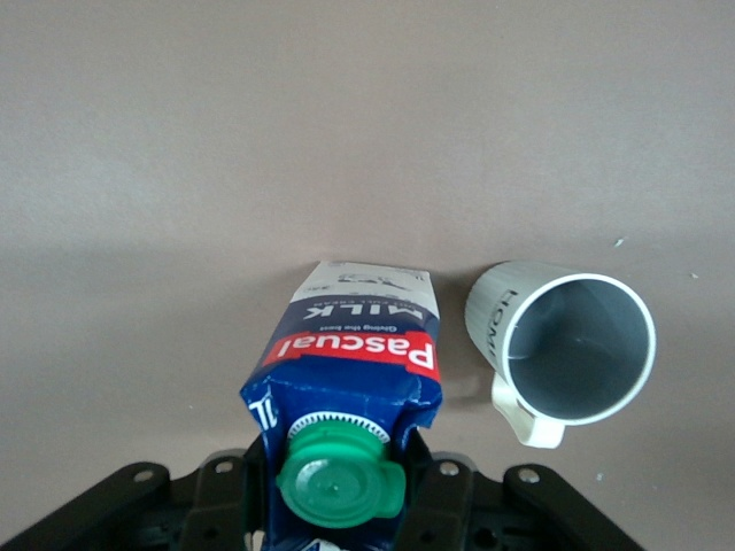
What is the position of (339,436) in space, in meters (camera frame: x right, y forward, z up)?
(-0.009, 0.121, -0.042)

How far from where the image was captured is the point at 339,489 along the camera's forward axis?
0.398 ft

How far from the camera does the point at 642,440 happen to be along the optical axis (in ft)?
1.135

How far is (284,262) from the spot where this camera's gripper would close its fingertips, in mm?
177

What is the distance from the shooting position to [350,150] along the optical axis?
307 millimetres

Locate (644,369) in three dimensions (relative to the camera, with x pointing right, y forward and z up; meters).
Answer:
(0.145, 0.234, -0.047)

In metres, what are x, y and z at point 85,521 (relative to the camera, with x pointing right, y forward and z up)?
(-0.060, 0.093, -0.051)

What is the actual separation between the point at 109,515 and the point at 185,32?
29.9cm

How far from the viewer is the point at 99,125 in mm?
299

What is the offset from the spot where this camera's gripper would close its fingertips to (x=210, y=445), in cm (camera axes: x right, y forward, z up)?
(-11.1, 17.1, -6.3)

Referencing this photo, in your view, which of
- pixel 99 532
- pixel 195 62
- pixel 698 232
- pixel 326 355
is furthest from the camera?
pixel 698 232

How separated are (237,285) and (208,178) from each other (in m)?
0.077

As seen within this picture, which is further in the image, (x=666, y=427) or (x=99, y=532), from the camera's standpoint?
(x=666, y=427)

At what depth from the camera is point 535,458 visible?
0.346 meters

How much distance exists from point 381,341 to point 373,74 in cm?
22.2

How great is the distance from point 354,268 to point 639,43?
9.81 inches

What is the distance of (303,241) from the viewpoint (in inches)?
12.39

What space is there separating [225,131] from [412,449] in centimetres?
25.4

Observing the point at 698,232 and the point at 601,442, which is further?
the point at 601,442

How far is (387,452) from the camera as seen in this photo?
0.128 m

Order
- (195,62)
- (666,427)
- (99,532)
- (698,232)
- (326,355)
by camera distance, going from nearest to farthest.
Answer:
(99,532) < (326,355) < (195,62) < (698,232) < (666,427)

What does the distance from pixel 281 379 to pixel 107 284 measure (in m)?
0.251

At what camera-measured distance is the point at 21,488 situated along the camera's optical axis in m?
0.336

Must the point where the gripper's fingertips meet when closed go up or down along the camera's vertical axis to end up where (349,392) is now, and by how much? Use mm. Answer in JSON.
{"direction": "up", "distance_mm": 32}

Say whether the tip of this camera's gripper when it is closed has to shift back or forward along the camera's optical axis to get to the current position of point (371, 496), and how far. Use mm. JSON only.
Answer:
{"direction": "back", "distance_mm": 43}

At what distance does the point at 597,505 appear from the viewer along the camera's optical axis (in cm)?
35.4

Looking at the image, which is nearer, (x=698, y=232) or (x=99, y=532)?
(x=99, y=532)
